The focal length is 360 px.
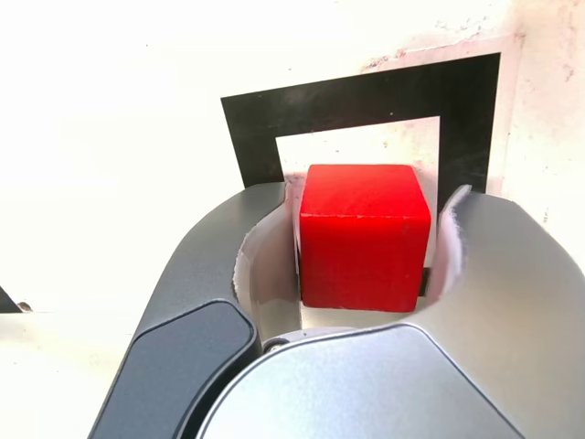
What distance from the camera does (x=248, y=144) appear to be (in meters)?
0.145

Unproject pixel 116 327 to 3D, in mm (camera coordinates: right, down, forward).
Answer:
(-109, 68, 222)

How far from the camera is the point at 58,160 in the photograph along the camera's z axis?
0.161m

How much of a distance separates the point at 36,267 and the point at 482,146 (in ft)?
0.769

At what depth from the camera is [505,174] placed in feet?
0.447

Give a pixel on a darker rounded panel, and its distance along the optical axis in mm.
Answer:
(187, 370), 61 mm

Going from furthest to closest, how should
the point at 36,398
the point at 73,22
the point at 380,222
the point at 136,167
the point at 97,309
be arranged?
the point at 36,398 → the point at 97,309 → the point at 136,167 → the point at 73,22 → the point at 380,222

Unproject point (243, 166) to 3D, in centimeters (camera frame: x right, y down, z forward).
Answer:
(-1.9, -2.2, 15.0)

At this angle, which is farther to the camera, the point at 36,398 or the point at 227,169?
the point at 36,398

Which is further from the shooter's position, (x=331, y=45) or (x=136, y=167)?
(x=136, y=167)

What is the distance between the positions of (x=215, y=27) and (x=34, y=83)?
0.081 metres

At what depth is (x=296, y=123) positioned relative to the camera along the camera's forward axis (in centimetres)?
13.7

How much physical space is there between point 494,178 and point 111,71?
6.05 inches

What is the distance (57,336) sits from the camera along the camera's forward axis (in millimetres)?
236

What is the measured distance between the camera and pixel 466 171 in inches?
5.43

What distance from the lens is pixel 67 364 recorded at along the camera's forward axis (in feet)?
0.833

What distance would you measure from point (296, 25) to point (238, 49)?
0.022m

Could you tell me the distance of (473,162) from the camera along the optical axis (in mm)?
136
